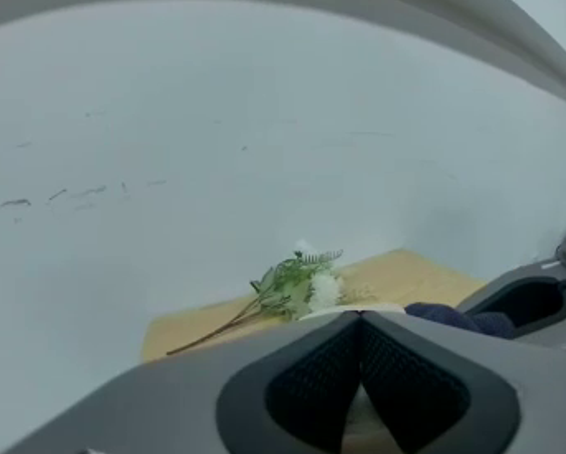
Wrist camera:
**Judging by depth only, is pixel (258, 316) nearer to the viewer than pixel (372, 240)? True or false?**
true

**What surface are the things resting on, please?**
They are on a light wooden tabletop against a pale wall.

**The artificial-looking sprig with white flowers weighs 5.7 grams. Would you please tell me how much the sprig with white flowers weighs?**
The sprig with white flowers weighs 5.7 grams.

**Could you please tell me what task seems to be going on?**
Possibly handling tabletop items

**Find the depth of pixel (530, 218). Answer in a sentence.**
The camera sees pixel (530, 218) at a depth of 797 mm.

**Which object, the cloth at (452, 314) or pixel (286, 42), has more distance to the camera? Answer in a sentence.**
Between the cloth at (452, 314) and pixel (286, 42), the object deeper in the scene is pixel (286, 42).

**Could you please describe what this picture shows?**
A gripper with dark, textured fingertips is in front of a light wooden surface holding a leafy green sprig with white flowers, a round white object and a dark blue cloth-like item, with a scuffed pale wall behind.

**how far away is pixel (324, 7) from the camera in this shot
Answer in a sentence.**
Seen from the camera, pixel (324, 7) lies at a depth of 417 mm.

